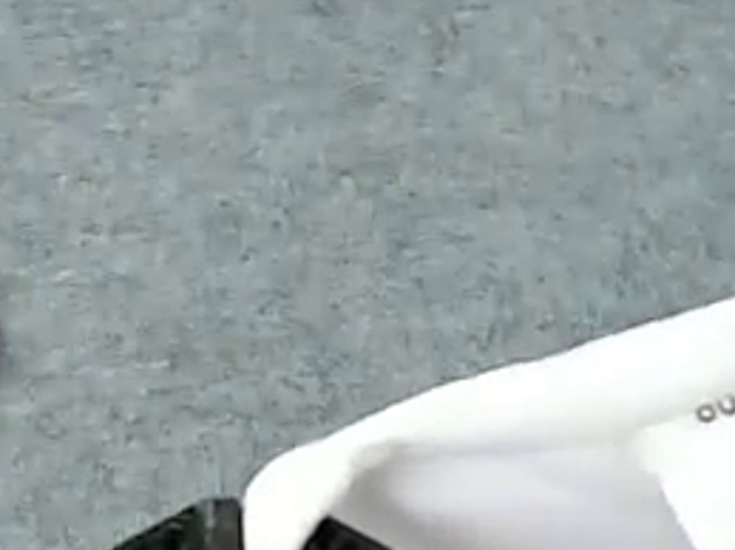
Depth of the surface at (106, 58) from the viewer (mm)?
~459 mm.
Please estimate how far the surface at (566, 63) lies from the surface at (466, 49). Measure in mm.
~34 mm.
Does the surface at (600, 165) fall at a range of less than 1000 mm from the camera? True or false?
True.
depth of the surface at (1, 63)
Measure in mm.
~462 mm.
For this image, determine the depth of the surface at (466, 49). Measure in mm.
~447 mm.
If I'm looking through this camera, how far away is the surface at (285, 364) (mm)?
~392 mm.
